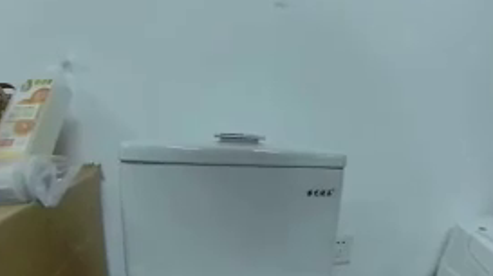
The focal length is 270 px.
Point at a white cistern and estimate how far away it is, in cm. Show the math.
Pixel: (224, 222)
Opposite edges: (121, 232), (341, 212)
Span in the image = √((341 - 121)² + (232 - 212)²) = 221 px
Real span ≈ 35.2 cm
Distance from the camera = focal length × real span / span in the image = 270 × 35.2 / 221 = 43.0 cm
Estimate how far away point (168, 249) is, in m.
0.397
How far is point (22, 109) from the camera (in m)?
0.382
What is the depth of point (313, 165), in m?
0.419
